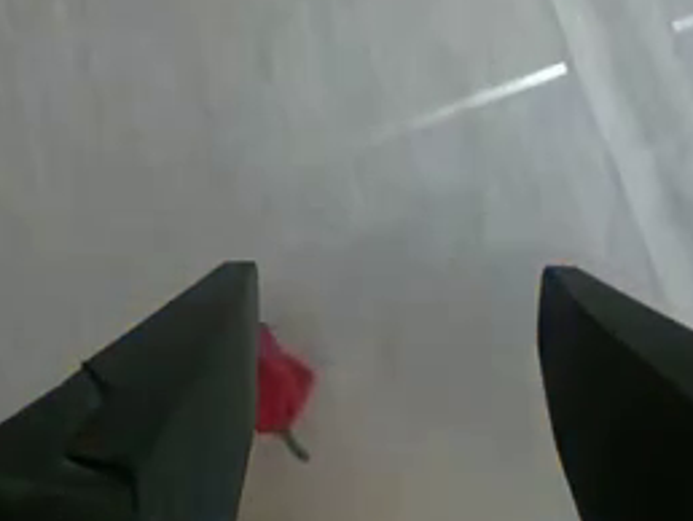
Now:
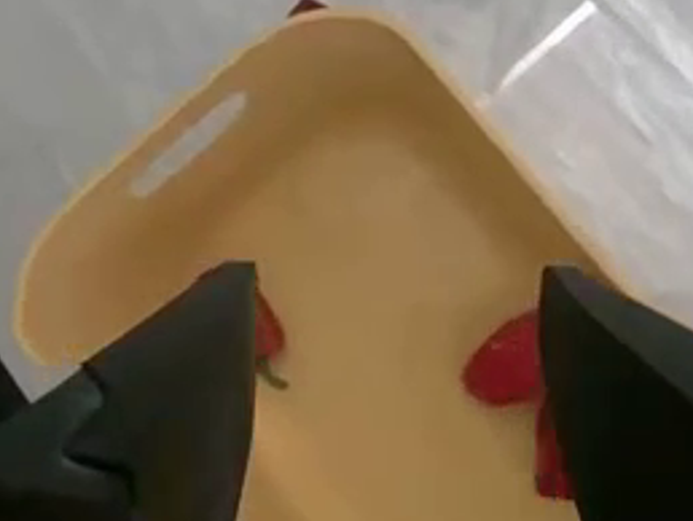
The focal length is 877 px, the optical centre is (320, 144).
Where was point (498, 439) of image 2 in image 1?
out of view
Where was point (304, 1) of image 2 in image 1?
hidden
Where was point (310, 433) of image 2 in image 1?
out of view
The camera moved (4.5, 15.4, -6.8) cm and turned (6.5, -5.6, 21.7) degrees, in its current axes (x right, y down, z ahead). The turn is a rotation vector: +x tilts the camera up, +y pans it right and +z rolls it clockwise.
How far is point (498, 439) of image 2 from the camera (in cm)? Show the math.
In image 1: out of view, so can't triangulate
Estimated depth ≈ 29.1 cm
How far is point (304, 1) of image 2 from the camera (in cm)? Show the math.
In image 1: hidden, so can't triangulate
Estimated depth ≈ 32.2 cm
